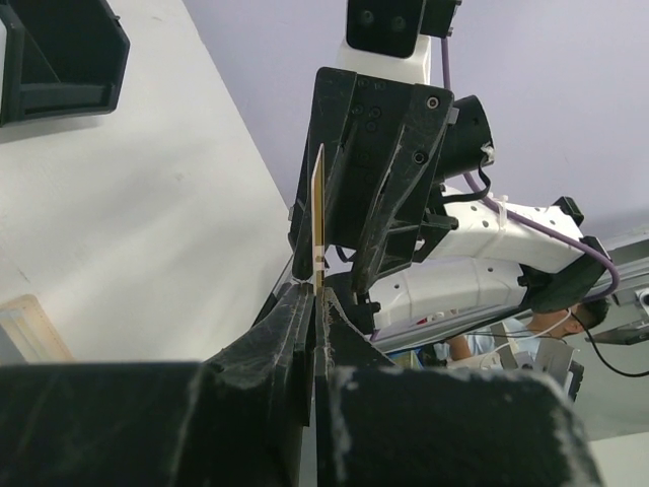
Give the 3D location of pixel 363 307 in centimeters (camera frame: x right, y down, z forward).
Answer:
(4.3, 7.4, 48.9)

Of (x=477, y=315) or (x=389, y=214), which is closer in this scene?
(x=389, y=214)

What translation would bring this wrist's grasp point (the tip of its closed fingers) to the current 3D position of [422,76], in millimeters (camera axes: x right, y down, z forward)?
(56, -110, 67)

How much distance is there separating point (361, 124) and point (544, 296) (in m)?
0.38

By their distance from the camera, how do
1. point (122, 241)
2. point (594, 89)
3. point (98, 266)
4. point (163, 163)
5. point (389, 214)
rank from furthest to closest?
point (594, 89)
point (163, 163)
point (122, 241)
point (98, 266)
point (389, 214)

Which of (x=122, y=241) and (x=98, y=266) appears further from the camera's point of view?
(x=122, y=241)

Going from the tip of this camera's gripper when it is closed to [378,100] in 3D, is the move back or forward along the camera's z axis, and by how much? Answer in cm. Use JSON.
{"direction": "forward", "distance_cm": 6.2}

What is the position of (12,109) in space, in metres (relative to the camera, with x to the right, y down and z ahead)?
(-0.208, -0.091, 0.258)

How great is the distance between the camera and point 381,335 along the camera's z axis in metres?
0.81

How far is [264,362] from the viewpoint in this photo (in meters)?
0.08

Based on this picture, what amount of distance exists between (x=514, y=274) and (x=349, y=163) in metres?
0.35

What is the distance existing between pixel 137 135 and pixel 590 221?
0.79 meters

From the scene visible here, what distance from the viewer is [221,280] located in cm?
47.7

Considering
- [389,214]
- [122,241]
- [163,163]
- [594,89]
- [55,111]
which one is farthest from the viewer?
[594,89]

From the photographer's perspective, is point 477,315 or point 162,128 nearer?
point 162,128

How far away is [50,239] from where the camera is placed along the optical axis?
0.29m

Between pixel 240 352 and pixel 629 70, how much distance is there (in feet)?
2.69

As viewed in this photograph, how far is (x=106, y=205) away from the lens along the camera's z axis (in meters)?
0.35

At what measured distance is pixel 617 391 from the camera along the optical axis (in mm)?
1851

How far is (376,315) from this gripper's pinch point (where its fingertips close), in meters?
0.35

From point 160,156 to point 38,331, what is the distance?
0.805ft

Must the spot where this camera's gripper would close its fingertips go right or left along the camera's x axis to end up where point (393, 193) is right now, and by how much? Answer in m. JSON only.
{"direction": "right", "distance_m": 0.036}

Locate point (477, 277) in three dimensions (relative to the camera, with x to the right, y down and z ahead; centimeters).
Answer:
(18.3, 3.7, 49.0)

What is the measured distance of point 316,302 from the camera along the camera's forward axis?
12.0 centimetres

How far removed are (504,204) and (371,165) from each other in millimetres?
243

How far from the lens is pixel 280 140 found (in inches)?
29.72

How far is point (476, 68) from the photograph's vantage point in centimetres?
67.1
